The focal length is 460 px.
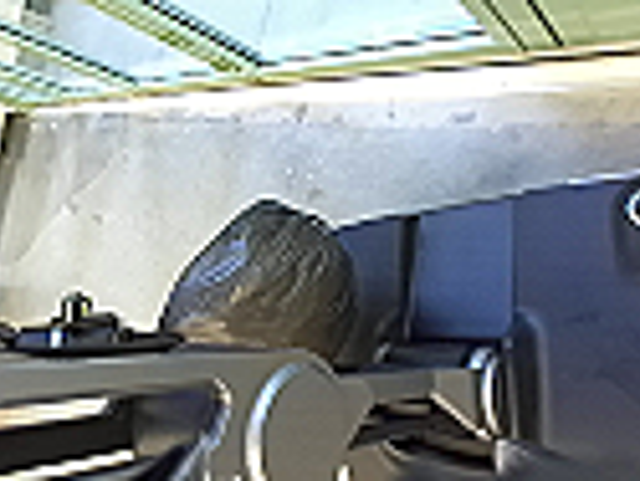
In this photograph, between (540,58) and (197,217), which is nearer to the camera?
(540,58)

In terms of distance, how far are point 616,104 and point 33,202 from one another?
334.8cm

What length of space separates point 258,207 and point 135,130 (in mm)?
1749

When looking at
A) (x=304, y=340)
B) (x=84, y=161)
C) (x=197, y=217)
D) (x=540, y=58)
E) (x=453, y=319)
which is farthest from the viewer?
(x=84, y=161)

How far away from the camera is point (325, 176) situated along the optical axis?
1315mm

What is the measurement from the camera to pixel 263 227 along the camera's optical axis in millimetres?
623

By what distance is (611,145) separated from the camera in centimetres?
86.6

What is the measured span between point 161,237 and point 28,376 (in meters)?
1.725

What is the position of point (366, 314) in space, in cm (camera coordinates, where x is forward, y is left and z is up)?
(79.8, -7.8, -12.7)

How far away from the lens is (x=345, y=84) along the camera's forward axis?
131.2cm

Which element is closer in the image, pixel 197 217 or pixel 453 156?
pixel 453 156

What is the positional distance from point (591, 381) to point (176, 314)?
506 millimetres

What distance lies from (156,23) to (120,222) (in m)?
1.158

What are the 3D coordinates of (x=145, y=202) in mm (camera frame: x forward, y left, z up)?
(2012, 773, 171)

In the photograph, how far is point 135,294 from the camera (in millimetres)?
1971

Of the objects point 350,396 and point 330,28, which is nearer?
point 350,396

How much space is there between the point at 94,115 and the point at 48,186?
0.737m

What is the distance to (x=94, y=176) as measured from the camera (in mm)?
2415

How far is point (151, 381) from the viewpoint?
0.275m

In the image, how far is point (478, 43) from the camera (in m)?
1.038

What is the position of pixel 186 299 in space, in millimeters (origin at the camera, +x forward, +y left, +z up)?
(543, 159, -70)

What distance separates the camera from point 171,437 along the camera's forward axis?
1.125ft

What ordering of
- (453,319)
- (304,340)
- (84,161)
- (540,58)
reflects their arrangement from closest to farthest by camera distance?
(304,340)
(453,319)
(540,58)
(84,161)
